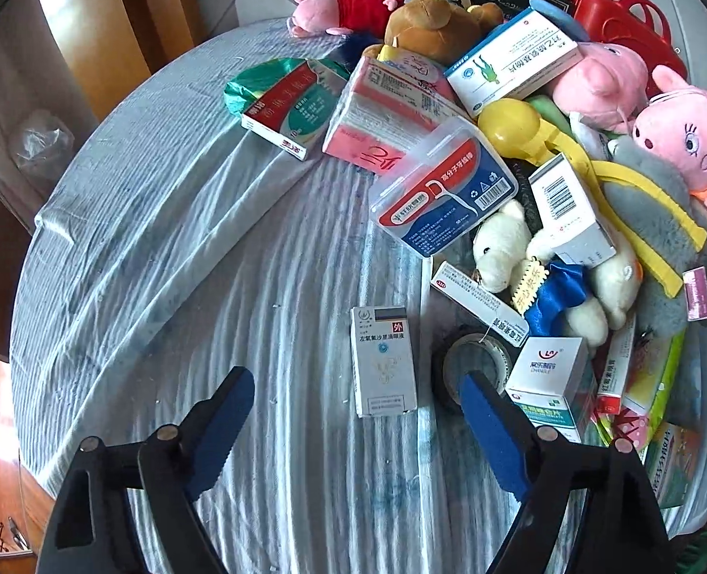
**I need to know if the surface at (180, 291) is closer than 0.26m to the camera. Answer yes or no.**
yes

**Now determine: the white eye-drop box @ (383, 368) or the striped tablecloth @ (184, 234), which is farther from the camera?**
The striped tablecloth.

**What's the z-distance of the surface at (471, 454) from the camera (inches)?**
Looks like 6.2in.

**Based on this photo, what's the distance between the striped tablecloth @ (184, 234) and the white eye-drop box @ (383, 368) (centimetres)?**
19.2cm

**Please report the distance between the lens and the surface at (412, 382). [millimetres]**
158mm or so.

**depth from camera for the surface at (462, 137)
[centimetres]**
Its depth is about 13.8cm.

